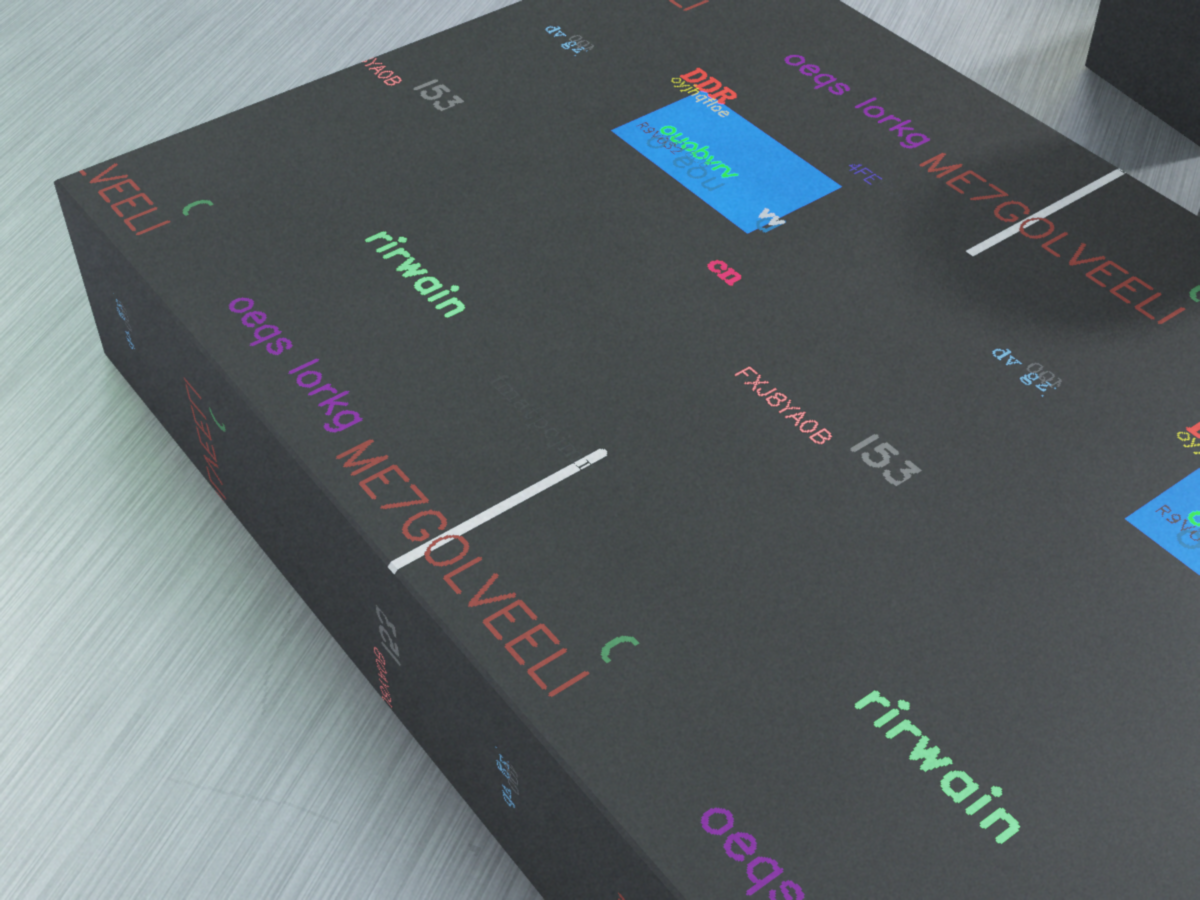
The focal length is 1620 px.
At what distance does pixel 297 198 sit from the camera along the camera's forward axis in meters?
0.36

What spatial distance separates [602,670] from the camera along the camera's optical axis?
0.27 metres

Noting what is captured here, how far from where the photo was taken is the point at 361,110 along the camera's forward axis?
0.39 metres

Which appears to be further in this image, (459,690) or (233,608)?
(233,608)

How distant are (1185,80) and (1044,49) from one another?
0.178 feet

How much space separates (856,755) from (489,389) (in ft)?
0.35

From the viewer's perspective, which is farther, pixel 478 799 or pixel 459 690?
pixel 478 799

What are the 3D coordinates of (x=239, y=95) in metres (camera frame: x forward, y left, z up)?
(0.488, 0.108, 0.107)

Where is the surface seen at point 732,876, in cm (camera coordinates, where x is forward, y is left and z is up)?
(24.4, -2.0, -6.4)

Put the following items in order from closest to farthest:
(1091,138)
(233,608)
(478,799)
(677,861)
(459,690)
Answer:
(677,861) < (459,690) < (478,799) < (233,608) < (1091,138)

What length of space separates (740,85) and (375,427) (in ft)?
0.46

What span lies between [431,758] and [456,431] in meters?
0.07

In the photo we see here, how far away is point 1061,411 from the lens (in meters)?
0.31

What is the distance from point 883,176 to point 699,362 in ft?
0.25

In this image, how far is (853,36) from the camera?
1.341 feet

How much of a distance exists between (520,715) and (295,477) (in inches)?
2.97

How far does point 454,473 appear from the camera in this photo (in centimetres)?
30.3

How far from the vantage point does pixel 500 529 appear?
29.3cm

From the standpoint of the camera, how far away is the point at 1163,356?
325 millimetres

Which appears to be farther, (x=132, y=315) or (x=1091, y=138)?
(x=1091, y=138)

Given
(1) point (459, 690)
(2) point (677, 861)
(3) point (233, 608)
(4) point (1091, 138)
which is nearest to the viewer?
(2) point (677, 861)

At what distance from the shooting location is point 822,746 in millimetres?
260

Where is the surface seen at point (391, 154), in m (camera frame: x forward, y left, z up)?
(0.374, 0.048, 0.068)
